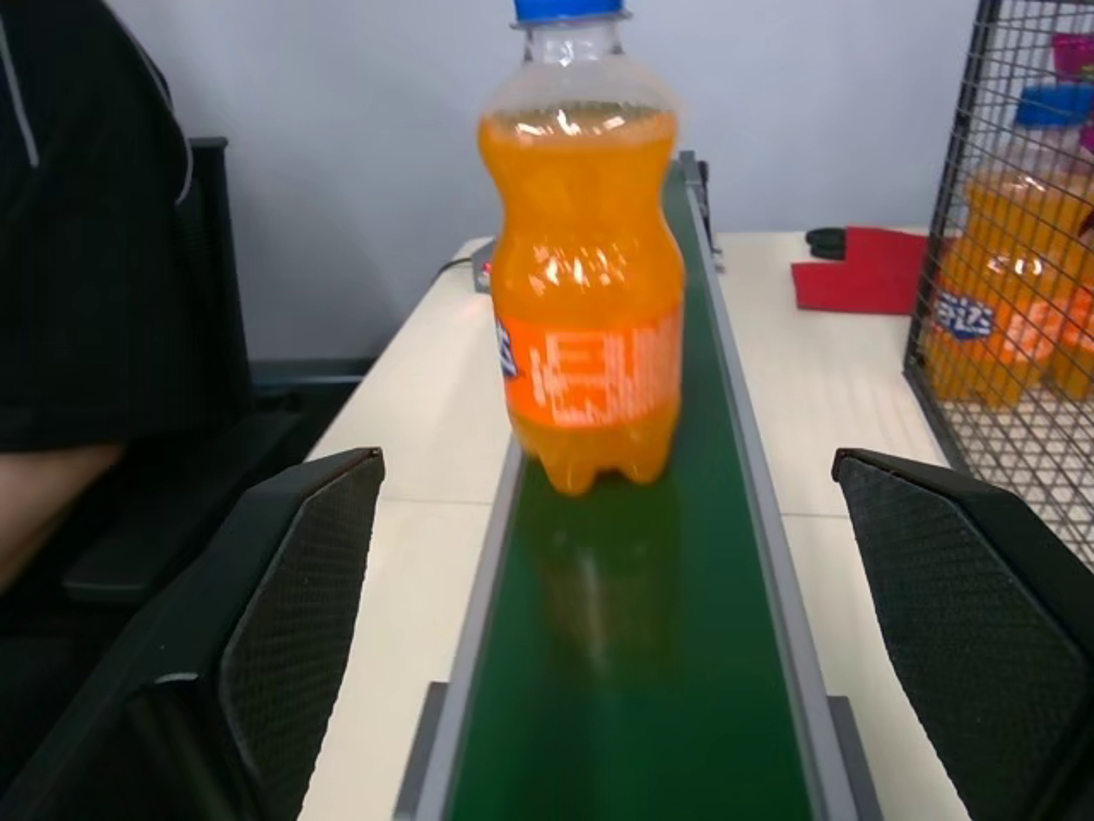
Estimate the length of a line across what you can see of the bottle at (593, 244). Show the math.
Real size ≈ 5.6 cm
Edge pixels: (496, 249), (673, 241)
Size in the image = √((673 - 496)² + (249 - 241)²) = 177 px
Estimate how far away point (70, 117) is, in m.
0.51
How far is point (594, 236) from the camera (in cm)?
20.0
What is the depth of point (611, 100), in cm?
18.8
